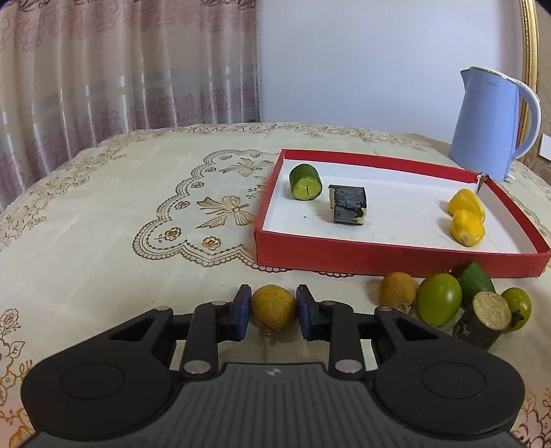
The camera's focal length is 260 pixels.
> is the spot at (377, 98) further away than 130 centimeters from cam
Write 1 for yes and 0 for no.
0
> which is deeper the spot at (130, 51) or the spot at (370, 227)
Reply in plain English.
The spot at (130, 51), I'd say.
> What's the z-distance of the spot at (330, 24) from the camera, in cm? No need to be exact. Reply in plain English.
The depth is 89 centimeters.
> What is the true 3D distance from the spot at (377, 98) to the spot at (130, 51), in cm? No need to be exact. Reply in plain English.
Estimated: 105 centimeters.
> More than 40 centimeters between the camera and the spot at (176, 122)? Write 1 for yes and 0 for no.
1
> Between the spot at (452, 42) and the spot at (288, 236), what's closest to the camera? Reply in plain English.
The spot at (288, 236) is closer.
